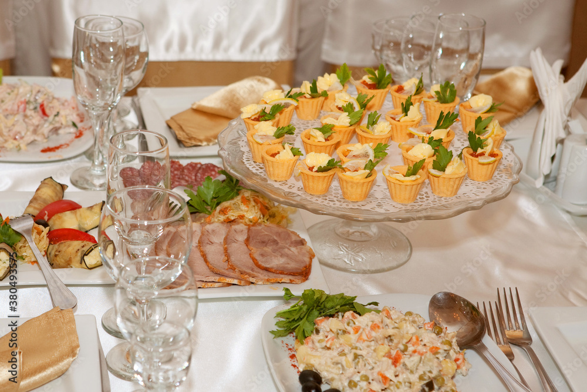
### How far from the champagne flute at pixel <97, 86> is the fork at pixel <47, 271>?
Around 25 cm.

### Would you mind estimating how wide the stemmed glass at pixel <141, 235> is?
roughly 8 cm

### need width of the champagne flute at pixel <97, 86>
Just about 5 cm.

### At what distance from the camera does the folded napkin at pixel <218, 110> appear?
Looks like 116 cm.

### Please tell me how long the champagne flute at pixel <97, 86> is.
I make the champagne flute at pixel <97, 86> about 20 cm.

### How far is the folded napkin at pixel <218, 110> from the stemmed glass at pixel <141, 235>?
The distance is about 47 cm.

